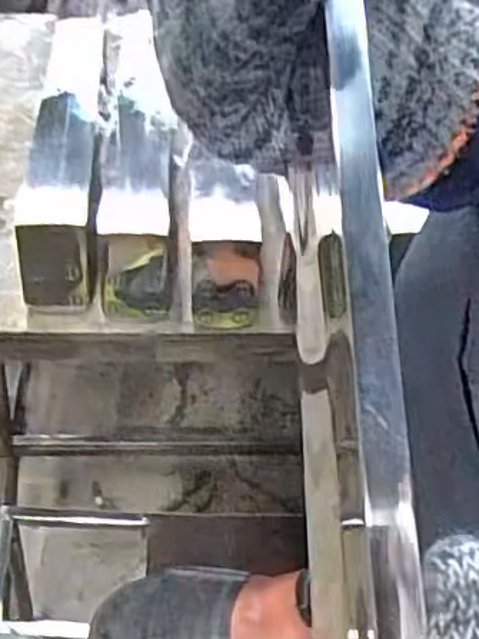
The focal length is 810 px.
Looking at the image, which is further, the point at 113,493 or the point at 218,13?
the point at 113,493

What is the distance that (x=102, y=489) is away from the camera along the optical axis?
113.8 centimetres

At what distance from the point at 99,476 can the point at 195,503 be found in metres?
0.148

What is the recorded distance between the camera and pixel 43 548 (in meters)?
1.020

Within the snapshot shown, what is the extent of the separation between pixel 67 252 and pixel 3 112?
276 mm

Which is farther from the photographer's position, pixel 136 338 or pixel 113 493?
pixel 113 493

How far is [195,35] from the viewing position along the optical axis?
22.2 cm

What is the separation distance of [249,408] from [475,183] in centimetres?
97.4

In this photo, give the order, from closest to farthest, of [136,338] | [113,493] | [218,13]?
[218,13] < [136,338] < [113,493]

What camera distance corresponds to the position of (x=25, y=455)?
1.117 m

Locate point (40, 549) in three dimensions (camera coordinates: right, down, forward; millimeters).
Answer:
(-259, 300, 1018)

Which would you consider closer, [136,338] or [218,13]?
[218,13]

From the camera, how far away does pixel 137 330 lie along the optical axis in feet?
2.023

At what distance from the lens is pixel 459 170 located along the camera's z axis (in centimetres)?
30.2

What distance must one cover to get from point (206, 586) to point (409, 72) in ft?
1.709

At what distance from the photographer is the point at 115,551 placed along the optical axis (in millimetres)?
1049

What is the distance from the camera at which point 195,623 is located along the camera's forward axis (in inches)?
25.90

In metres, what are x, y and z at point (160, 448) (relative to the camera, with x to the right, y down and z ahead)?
(-0.112, 0.183, 1.136)

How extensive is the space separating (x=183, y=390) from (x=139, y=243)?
2.241 ft

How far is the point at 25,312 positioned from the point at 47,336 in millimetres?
26

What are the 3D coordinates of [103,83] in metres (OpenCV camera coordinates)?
(-0.130, -0.219, 0.794)

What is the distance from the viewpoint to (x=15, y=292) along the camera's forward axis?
2.055ft

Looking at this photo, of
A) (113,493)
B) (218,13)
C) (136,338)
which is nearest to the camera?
(218,13)
